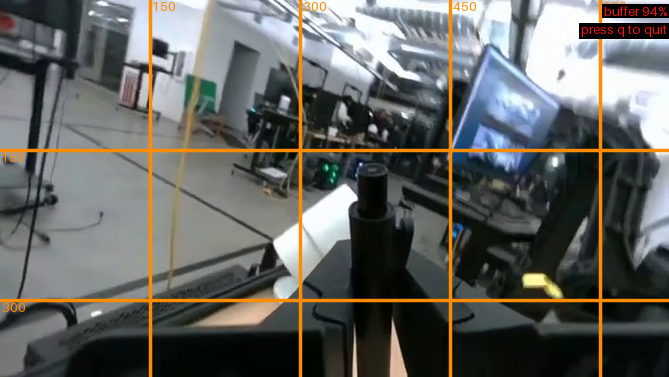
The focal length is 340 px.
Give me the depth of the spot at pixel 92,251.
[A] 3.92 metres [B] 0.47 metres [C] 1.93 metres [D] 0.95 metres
C
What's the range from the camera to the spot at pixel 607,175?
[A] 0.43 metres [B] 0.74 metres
A
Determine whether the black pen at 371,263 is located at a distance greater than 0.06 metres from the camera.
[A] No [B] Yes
B
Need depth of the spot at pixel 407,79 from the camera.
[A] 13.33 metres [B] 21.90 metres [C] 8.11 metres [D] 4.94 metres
D
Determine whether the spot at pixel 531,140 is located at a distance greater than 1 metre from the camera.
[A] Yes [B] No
A
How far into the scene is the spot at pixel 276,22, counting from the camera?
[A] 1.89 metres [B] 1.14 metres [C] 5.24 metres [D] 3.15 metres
C
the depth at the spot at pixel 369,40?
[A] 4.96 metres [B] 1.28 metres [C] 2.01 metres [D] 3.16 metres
A
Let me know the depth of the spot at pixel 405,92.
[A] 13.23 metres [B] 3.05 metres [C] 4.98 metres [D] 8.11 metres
C
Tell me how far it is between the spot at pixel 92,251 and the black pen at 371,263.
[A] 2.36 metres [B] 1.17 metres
A
